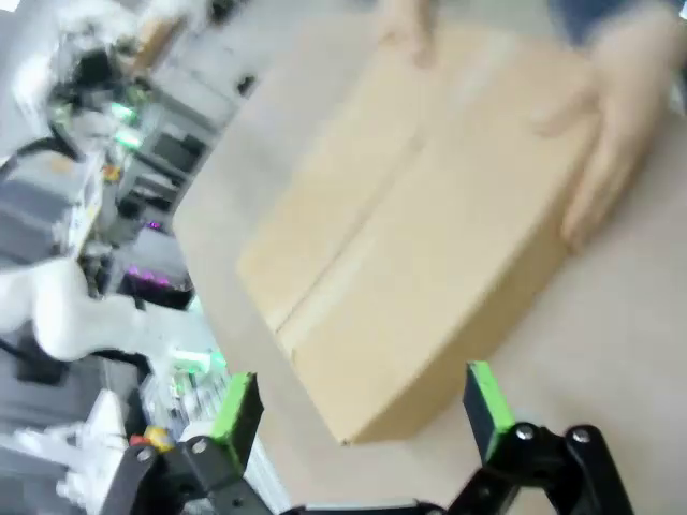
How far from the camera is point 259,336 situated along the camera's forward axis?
519 mm

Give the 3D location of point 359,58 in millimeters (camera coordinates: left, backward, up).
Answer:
(-24, -568, 337)

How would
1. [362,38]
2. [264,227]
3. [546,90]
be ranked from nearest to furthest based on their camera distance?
1. [546,90]
2. [264,227]
3. [362,38]

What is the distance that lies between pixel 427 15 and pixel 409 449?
0.43m

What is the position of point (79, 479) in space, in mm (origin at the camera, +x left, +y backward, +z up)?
(841, -899, -675)

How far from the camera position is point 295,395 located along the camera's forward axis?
44.8cm

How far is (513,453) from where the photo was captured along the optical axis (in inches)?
3.53

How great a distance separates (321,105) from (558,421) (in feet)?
1.79

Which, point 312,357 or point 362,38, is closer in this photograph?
point 312,357

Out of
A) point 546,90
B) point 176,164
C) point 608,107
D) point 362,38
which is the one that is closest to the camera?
point 608,107

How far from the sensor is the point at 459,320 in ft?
0.81

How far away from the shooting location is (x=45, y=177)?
369.6cm

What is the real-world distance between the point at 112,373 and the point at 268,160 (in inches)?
120.91

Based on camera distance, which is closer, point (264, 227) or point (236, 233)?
point (264, 227)

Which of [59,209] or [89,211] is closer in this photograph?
[89,211]

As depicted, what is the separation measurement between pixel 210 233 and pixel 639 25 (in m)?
0.70

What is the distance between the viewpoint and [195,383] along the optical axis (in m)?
0.77

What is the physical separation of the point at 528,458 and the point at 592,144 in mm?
224

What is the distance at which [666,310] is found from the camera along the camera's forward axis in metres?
0.23

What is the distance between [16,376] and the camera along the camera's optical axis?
1.81m

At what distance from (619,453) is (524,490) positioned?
0.280 feet

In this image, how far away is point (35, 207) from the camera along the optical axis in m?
3.60

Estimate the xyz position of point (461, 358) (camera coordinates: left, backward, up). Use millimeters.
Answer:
(-89, -282, -70)
